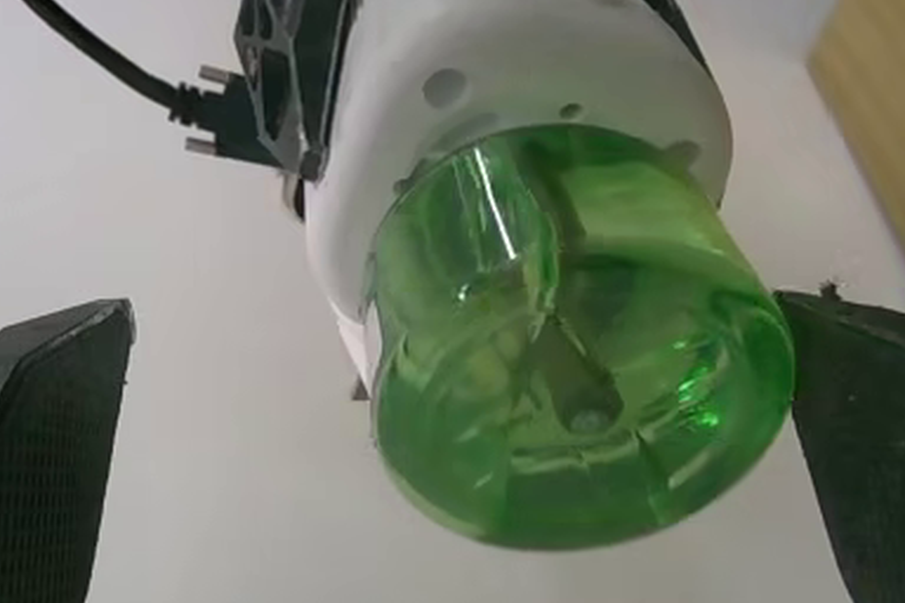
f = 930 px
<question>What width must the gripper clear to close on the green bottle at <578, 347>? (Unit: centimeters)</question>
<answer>4.2 centimeters</answer>
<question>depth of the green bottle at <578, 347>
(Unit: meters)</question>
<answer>0.098 meters</answer>
